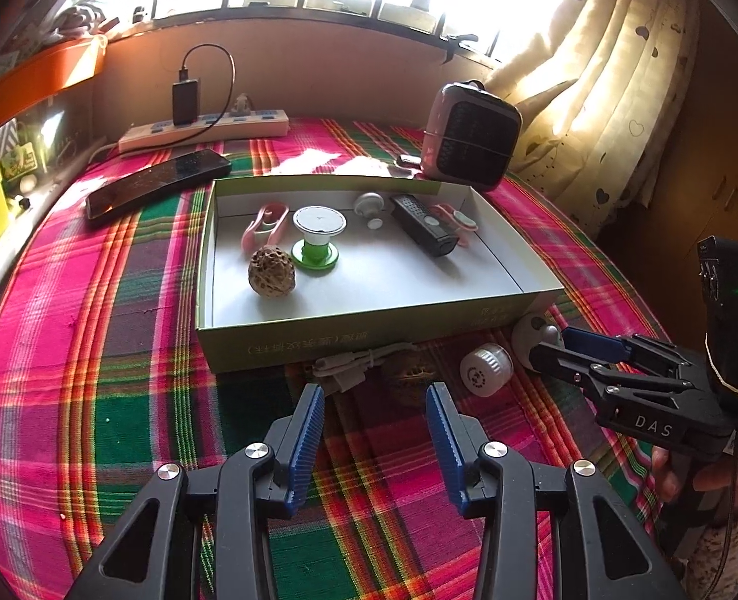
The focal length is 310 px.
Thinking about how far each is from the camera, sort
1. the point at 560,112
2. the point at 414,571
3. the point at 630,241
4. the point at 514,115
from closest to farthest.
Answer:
the point at 414,571, the point at 514,115, the point at 560,112, the point at 630,241

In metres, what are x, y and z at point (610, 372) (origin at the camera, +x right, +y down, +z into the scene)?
(0.127, 0.036, 0.121)

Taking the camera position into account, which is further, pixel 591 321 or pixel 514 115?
pixel 514 115

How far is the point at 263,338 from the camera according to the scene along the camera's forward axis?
0.127m

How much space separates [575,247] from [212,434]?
0.453m

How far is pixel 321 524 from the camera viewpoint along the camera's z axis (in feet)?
0.335

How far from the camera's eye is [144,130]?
0.297 metres

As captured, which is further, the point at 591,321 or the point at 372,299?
the point at 591,321

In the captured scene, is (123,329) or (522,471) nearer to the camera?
(522,471)

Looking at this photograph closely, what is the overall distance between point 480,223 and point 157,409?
294mm

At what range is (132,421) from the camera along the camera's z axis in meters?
0.108

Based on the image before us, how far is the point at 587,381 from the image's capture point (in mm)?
130

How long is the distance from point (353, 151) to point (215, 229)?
0.246 meters

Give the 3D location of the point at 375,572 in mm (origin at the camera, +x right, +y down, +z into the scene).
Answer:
(2, 113, 90)

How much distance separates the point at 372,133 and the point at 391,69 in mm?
166

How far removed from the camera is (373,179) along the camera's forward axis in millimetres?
245

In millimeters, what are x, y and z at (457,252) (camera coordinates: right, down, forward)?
(76, -42, 254)

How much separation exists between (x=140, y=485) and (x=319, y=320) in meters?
0.118

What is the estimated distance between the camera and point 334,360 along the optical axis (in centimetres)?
14.5

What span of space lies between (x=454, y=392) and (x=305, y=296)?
0.341ft

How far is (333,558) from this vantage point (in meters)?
0.092

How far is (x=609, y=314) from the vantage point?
0.263 m

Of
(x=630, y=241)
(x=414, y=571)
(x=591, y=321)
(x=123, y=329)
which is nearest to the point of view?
(x=414, y=571)
